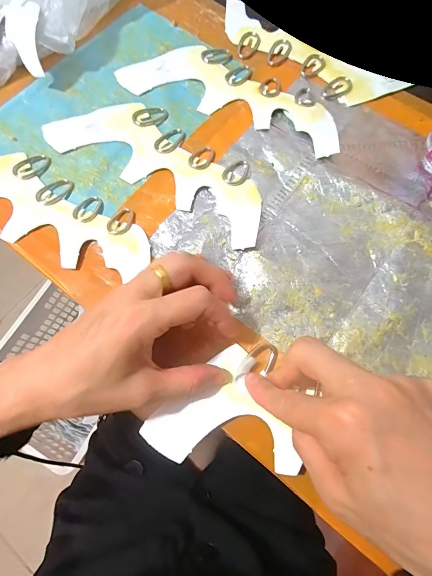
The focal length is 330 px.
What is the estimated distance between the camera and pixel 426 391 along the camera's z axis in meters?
0.174

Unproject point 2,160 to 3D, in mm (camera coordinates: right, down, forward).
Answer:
(-197, -118, 305)

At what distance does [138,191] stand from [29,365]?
170 mm

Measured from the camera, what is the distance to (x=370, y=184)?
0.287 m

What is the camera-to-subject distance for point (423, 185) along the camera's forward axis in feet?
0.954

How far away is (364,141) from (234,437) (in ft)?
0.922

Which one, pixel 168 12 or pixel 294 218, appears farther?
pixel 168 12

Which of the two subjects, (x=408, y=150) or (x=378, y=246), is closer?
(x=378, y=246)

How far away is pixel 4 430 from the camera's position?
195mm

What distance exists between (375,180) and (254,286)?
14.6 cm

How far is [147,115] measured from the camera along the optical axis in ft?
1.058

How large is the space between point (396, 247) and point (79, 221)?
0.267 metres

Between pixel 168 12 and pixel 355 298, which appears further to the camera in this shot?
pixel 168 12

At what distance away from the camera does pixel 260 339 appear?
0.252 meters

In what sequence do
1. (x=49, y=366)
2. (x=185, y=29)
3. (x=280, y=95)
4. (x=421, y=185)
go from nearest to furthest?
(x=49, y=366) < (x=421, y=185) < (x=280, y=95) < (x=185, y=29)

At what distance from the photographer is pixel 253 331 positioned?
255 millimetres

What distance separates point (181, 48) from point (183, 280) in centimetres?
28.5

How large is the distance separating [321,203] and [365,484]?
0.215 m

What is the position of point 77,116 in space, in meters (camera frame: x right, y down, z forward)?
(-0.137, -0.170, 0.327)

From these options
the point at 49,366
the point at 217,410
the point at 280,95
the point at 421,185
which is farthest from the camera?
the point at 280,95

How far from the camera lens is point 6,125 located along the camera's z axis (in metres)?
0.327

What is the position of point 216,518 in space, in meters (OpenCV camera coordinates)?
(0.000, 0.240, 0.345)

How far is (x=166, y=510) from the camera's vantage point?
0.333m
